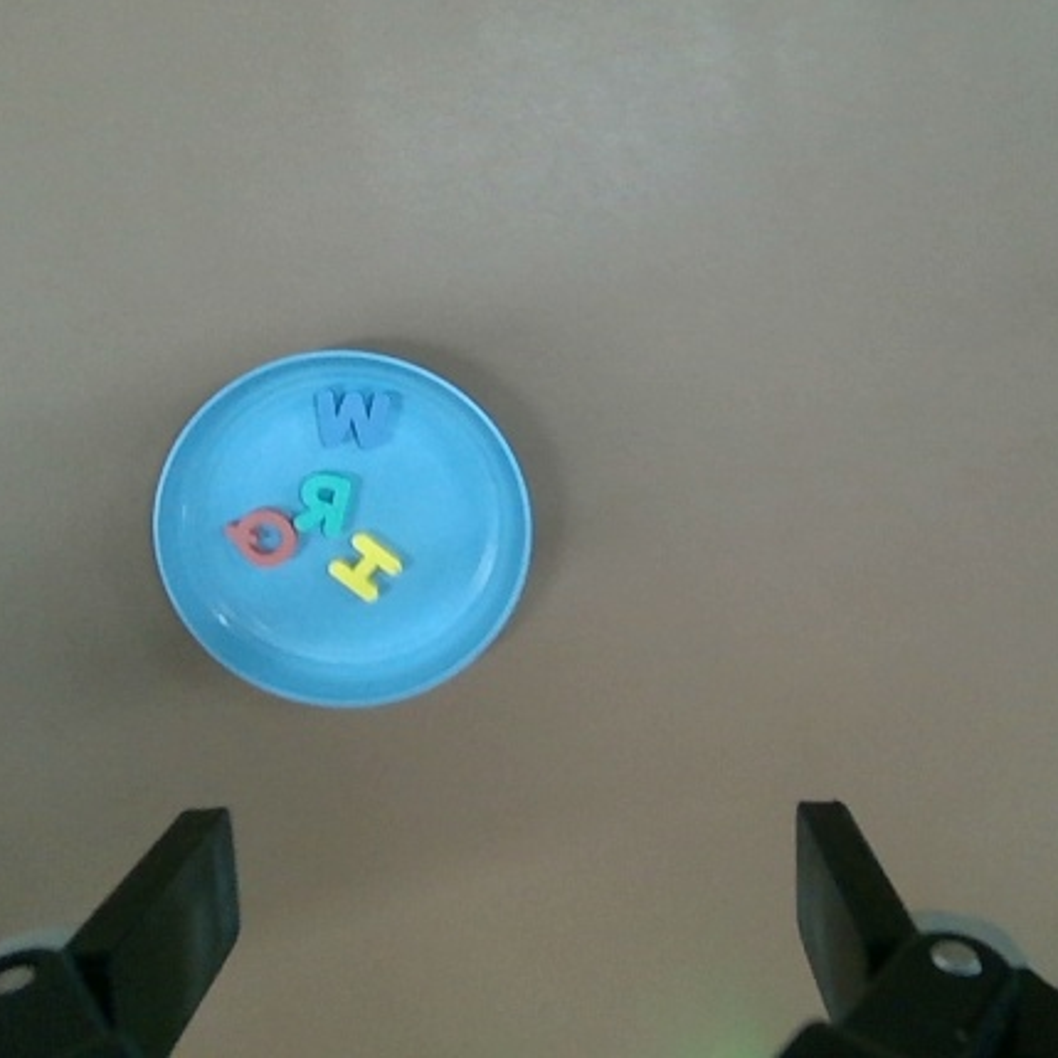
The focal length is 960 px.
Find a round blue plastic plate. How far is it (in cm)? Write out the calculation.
Position in the image: (425, 467)
Edges: (157, 507), (529, 549)
Size in the image = sqrt((529 - 157)**2 + (549 - 507)**2) = 374 px
Real size ~ 19.6 cm
Distance from the camera = focal length * real size / size in the image = 960 * 19.6 / 374 = 50.3 cm
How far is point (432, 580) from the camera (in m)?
0.538
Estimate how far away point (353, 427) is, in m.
0.513
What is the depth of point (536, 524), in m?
0.546
